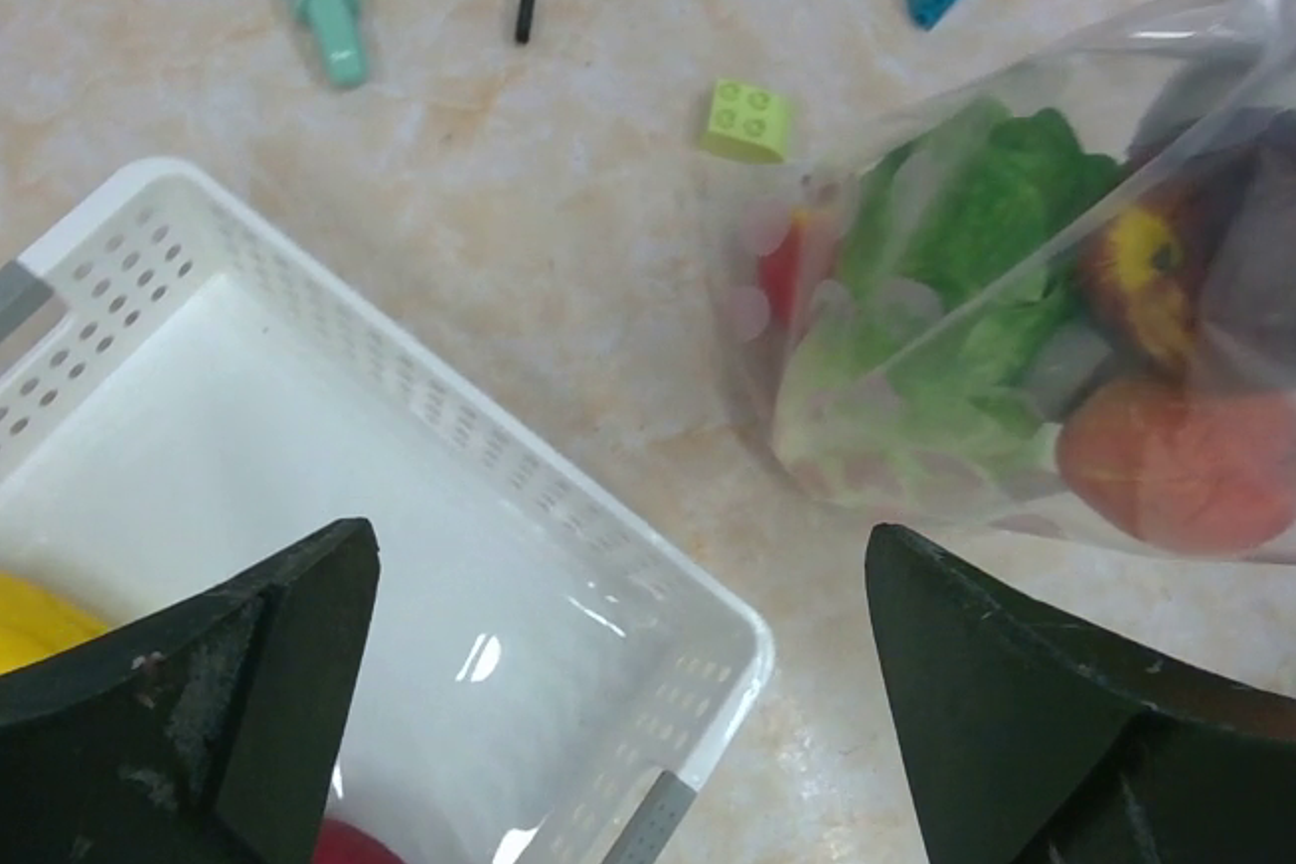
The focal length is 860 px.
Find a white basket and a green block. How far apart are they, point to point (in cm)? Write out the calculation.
White basket: pixel (223, 414), depth ≈ 37.1 cm
Green block: pixel (750, 122), depth ≈ 43.7 cm
Offset in the image plane ≈ 28.2 cm
Depth offset = 43.7 − 37.1 = 6.6 cm
Distance = √(offset in the image plane² + depth offset²) = √(28.2² + 6.6²) = 29.0 cm
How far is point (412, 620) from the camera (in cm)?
37.1
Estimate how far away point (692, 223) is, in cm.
44.0
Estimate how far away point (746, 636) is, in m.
0.321
